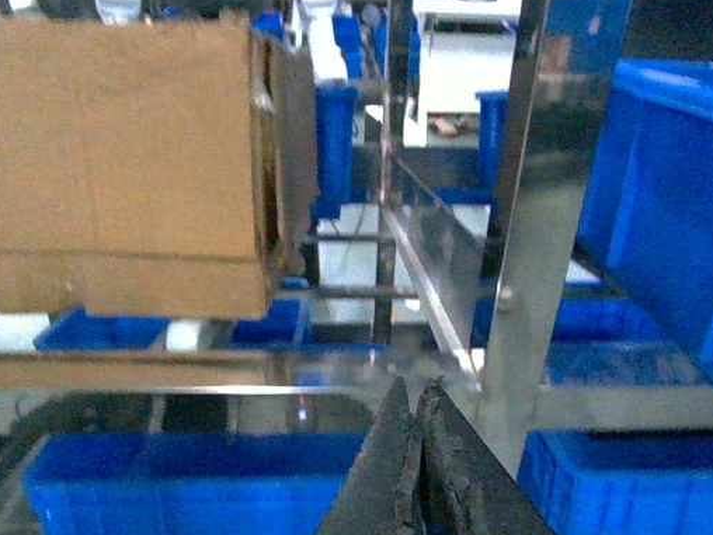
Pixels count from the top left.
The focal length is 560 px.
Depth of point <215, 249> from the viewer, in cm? 37.5
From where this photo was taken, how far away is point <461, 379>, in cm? 37.1
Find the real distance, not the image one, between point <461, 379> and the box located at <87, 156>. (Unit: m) 0.277
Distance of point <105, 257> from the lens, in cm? 36.6
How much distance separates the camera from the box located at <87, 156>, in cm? 34.7
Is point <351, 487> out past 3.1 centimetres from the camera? Yes
